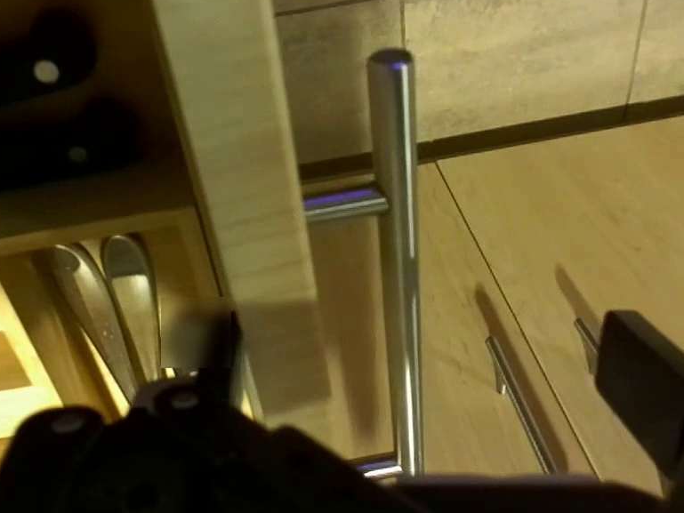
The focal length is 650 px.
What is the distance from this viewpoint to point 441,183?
871 mm

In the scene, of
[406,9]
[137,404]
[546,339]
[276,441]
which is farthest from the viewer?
[406,9]

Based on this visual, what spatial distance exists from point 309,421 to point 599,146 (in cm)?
82.8

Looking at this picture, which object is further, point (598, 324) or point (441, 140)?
point (441, 140)

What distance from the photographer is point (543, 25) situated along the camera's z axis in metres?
0.92

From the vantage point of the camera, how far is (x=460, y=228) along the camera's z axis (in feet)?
2.63

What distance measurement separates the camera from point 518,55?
3.087ft

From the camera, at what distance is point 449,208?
0.83m

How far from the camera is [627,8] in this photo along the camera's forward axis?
0.93 meters

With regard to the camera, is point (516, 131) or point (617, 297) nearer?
point (617, 297)

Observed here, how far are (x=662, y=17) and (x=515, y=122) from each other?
0.23 meters

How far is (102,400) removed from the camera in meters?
0.22

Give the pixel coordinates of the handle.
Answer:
(397, 257)

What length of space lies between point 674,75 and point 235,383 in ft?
3.46

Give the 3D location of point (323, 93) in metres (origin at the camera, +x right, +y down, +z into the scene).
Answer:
(-0.027, -0.229, 0.923)

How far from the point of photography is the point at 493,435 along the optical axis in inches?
23.00

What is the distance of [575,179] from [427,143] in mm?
235

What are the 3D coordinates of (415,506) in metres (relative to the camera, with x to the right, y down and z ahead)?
(0.009, 0.031, 0.081)
